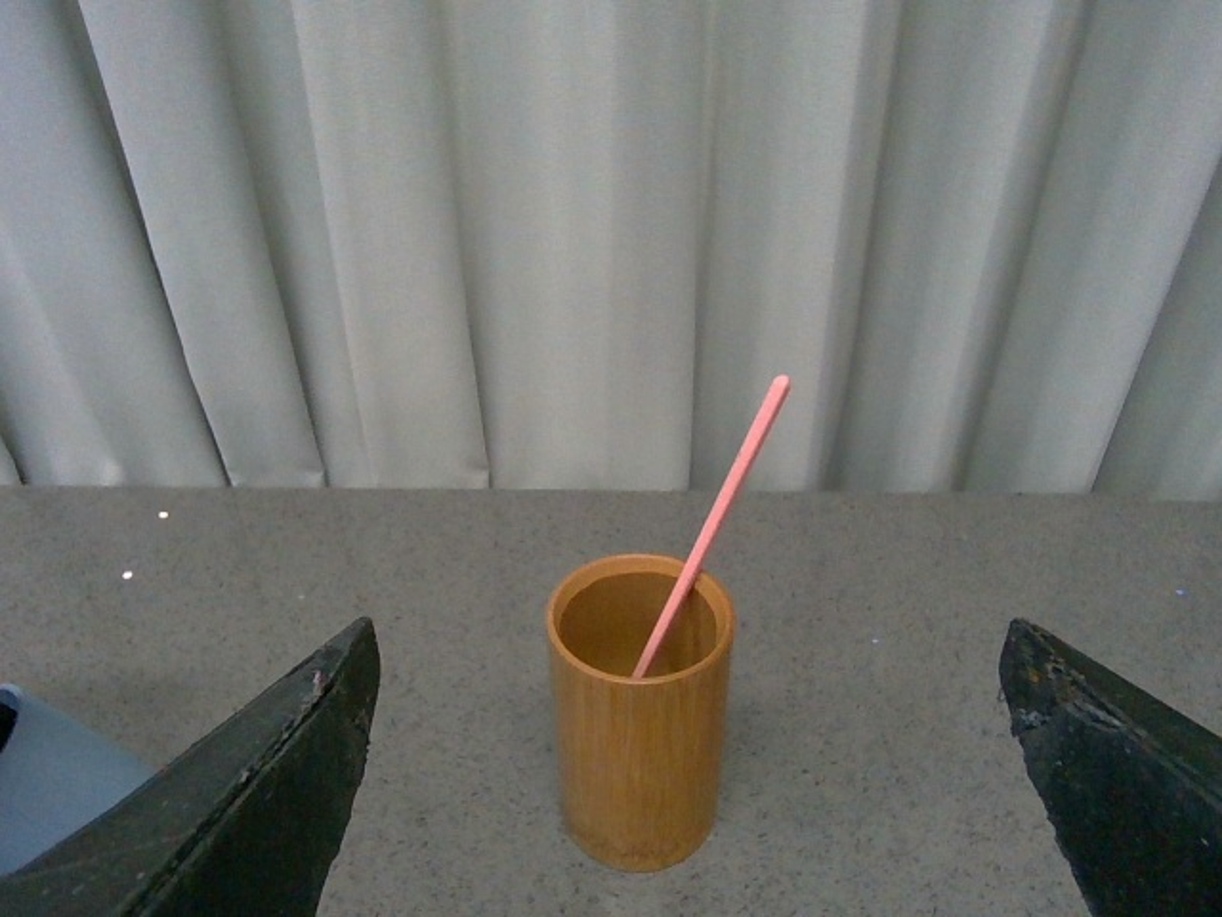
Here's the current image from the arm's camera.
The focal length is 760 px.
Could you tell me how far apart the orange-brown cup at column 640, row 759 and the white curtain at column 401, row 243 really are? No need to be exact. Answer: 38 cm.
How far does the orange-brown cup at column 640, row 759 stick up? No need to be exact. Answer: 13 cm.
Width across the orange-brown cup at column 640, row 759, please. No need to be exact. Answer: 7 cm.
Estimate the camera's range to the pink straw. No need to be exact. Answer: 32 cm.
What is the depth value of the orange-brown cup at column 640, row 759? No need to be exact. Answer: 31 cm.
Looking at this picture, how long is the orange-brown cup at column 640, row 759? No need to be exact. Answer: 15 cm.
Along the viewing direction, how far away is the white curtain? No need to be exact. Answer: 52 cm.
